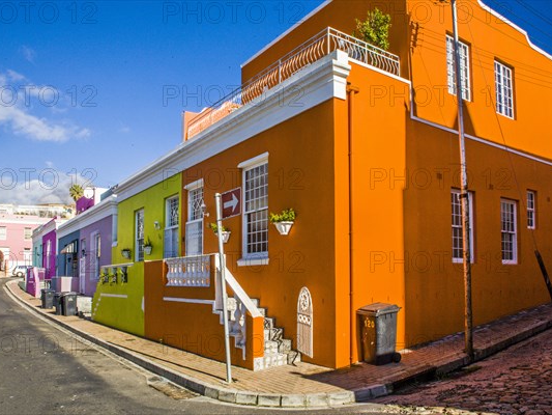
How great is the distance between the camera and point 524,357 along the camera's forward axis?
29.7 feet

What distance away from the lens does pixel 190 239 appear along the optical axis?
1457cm

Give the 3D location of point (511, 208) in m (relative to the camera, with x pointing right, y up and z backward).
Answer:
(6.27, -0.01, -13.65)

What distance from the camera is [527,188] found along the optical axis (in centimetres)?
1412

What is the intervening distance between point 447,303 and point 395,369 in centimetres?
319

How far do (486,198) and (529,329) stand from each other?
3230mm

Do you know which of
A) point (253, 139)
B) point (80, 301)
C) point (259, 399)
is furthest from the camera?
point (80, 301)

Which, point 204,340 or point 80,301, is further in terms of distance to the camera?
point 80,301

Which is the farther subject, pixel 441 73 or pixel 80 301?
pixel 80 301

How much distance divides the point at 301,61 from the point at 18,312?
17.6 m

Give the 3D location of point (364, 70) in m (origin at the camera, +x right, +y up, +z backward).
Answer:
(1.71, 2.67, -9.87)

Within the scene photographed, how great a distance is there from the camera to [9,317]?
20187 millimetres

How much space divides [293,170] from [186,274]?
3470 mm

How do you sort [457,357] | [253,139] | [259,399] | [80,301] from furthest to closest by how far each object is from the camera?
[80,301]
[253,139]
[457,357]
[259,399]

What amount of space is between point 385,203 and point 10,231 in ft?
182

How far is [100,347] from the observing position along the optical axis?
42.6 feet

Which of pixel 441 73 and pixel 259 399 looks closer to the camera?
pixel 259 399

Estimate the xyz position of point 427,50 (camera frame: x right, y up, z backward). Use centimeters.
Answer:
(342, 355, -1151)

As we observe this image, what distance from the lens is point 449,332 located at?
1098cm

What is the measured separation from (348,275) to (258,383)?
8.13 ft

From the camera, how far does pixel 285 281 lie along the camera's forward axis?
1002 cm

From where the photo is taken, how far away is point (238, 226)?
1188 centimetres

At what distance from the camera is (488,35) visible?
531 inches
